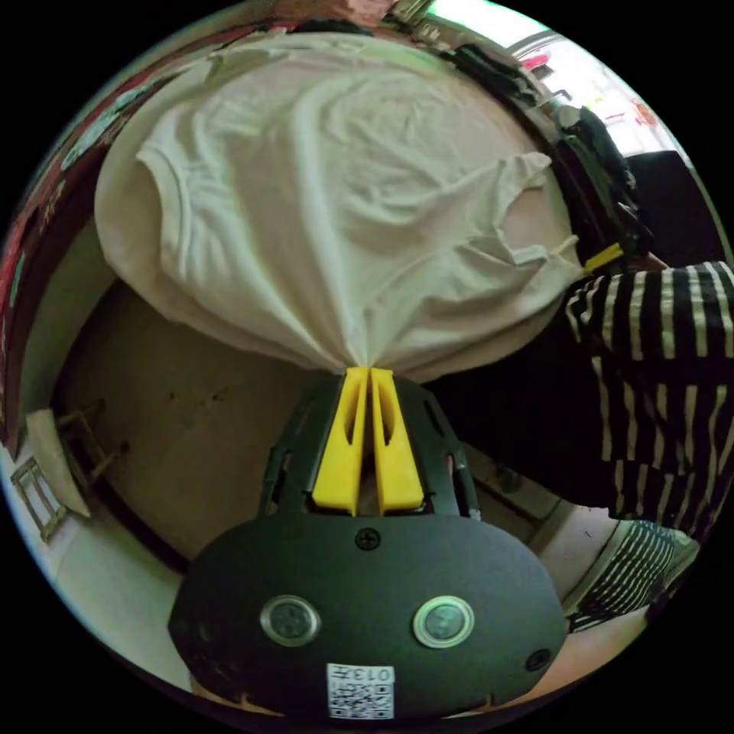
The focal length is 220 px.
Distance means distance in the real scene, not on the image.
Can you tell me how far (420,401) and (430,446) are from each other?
0.97 inches

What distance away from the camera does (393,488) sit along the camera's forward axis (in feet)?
0.21

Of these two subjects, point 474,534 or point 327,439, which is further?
point 327,439

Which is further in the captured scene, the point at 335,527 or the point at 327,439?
the point at 327,439

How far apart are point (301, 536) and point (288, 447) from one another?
35 mm

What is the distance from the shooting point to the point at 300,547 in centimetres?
4.2

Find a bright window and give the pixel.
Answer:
(604, 84)

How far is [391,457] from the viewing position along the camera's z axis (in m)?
0.07

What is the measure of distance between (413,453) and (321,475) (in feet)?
0.11

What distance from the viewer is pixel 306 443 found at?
0.249ft

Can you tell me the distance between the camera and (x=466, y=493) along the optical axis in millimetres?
62

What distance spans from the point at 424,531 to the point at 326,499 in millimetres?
32

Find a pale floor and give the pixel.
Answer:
(99,581)

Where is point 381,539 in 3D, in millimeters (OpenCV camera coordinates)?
(3, 43, 45)

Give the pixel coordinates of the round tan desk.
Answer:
[126,222]

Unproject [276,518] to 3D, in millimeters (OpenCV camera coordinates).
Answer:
(-26, 41, 48)

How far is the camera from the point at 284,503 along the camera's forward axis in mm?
57

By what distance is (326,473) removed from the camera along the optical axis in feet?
0.22

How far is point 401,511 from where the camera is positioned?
2.38 inches

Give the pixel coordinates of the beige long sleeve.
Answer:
[336, 199]
